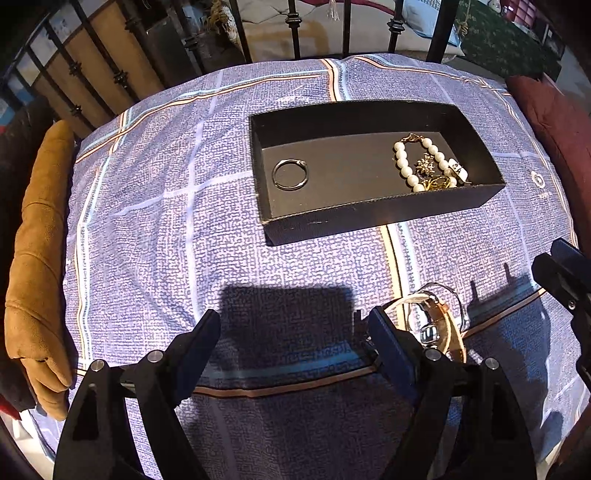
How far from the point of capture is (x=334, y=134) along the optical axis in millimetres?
185

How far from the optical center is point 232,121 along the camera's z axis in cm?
19.8

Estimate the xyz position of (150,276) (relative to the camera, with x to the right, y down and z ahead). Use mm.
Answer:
(-118, 23, 158)

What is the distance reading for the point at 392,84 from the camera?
20.8cm

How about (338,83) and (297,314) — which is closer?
(297,314)

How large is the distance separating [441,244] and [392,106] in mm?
123

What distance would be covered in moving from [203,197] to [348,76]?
0.694 feet

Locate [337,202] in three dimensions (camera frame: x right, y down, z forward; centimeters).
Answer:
(3.2, -3.6, 17.0)

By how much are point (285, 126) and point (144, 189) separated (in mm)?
151

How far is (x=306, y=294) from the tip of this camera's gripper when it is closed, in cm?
2.2

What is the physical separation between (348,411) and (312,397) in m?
0.03

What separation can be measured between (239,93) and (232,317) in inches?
9.56

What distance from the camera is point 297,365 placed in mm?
135

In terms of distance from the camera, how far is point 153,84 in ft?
1.28

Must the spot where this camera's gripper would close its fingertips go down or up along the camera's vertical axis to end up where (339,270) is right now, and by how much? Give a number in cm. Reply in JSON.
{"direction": "up", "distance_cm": 2.0}

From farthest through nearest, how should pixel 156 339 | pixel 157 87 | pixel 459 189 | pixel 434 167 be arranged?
pixel 157 87 → pixel 434 167 → pixel 156 339 → pixel 459 189

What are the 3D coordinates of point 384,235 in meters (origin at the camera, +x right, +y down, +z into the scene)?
(0.067, -0.010, 0.160)

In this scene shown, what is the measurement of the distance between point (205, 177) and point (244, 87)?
14.2 cm

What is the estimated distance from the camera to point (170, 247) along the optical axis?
16.4 centimetres

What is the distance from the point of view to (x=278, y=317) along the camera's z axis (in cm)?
14.7

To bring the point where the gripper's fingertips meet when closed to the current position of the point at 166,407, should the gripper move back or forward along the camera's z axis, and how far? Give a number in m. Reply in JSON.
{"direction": "back", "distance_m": 0.084}

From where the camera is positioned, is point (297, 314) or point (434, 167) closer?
point (297, 314)

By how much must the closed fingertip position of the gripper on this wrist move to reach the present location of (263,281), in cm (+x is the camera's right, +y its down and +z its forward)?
(-2.2, -1.2, 2.4)

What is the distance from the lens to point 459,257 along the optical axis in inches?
5.90

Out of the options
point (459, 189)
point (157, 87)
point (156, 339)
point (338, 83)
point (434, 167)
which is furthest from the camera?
point (157, 87)

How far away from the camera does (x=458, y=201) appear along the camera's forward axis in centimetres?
14.2

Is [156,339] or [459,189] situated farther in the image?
[156,339]
